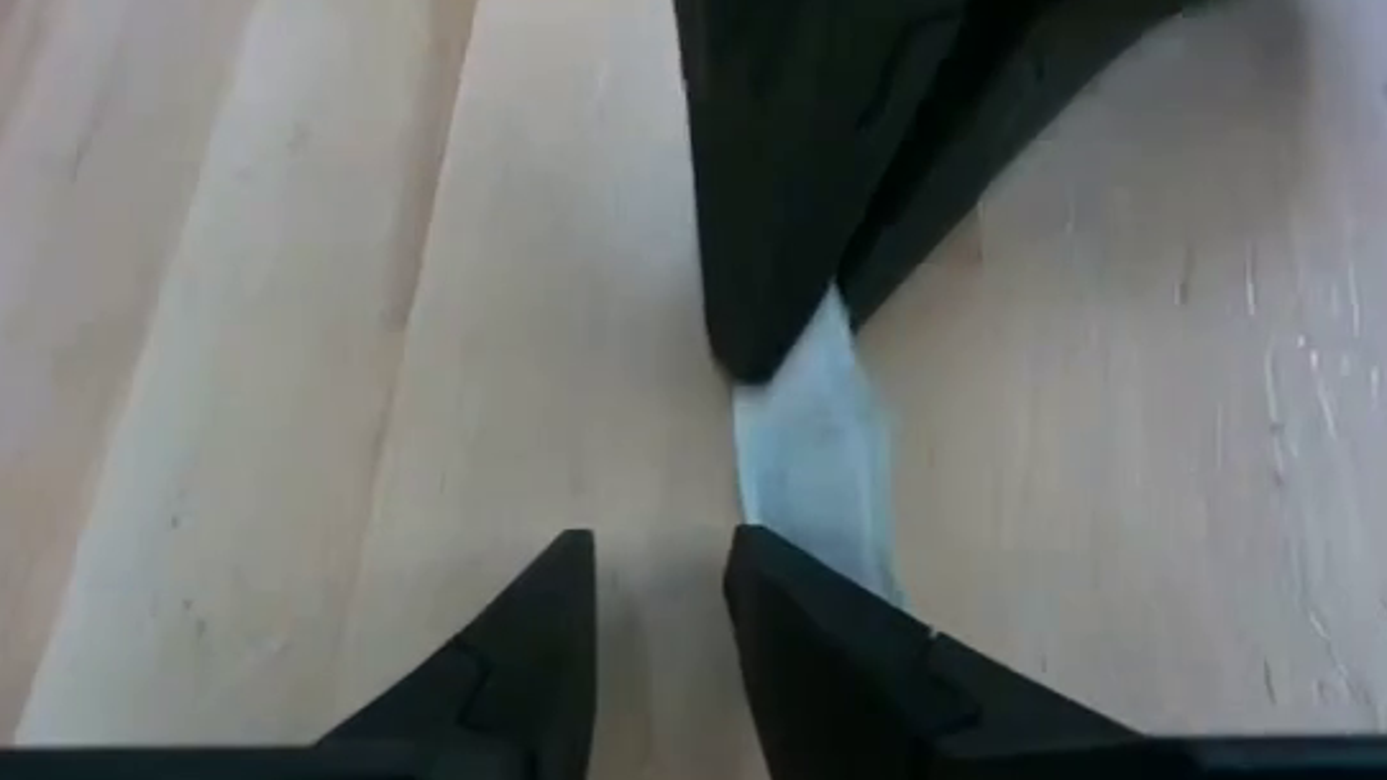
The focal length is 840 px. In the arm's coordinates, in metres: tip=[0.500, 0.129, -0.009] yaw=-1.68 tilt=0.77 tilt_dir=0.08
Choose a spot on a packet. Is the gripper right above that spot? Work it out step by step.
Packet: at (817, 464)
Spot straight below the gripper: (687, 577)
Offset right in the image ≈ 0.018 m
Offset up in the image ≈ 0.013 m
Image right, in the arm's axes = (cos(yaw), sin(yaw)) = (cos(-1.68), sin(-1.68)) = (-0.109, -0.994)
Image up, in the arm's axes = (-sin(yaw), cos(yaw)) = (0.994, -0.109)
Move = offset right × image right + offset up × image up = 0.018 × (-0.109, -0.994) + 0.013 × (0.994, -0.109) = (0.011, -0.019) m
New position = tip + move = (0.500, 0.129) + (0.011, -0.019) = (0.511, 0.110) m
Length of the move = √(0.011² + (-0.019)²) = 0.022 m
Lined up (within 0.02 m)? 0.022 ≥ 0.02, so no
